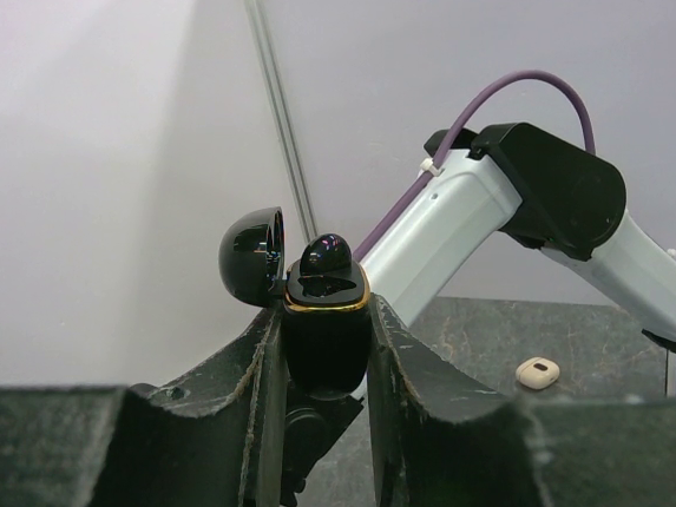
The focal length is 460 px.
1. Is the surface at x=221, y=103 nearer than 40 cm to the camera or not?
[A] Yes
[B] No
[B]
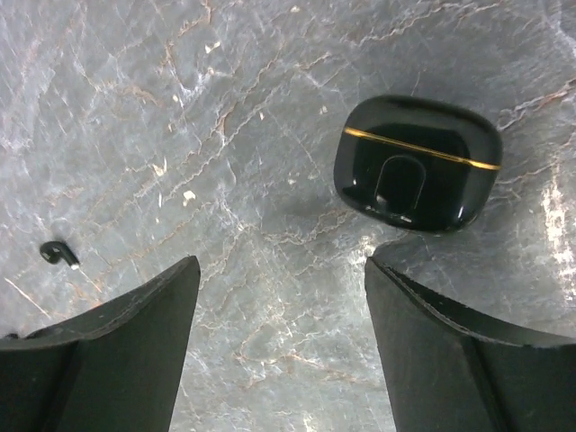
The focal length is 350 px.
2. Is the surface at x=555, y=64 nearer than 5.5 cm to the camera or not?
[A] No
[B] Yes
[A]
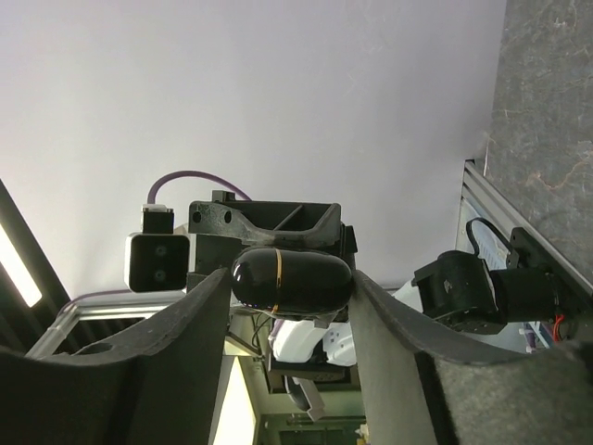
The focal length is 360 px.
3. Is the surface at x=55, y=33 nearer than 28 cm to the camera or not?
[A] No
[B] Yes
[A]
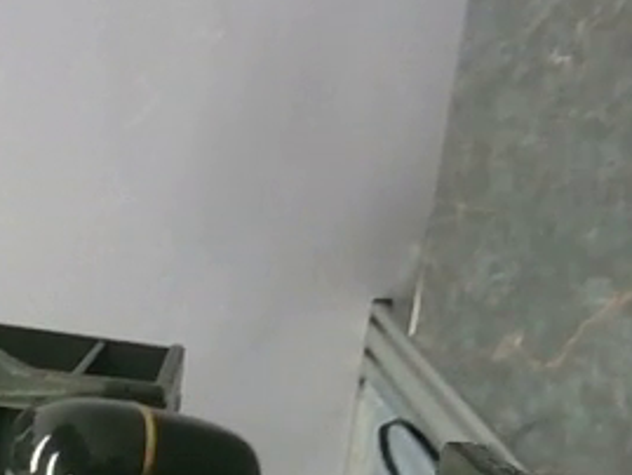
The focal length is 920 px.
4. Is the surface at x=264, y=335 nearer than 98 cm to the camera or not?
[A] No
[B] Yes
[B]
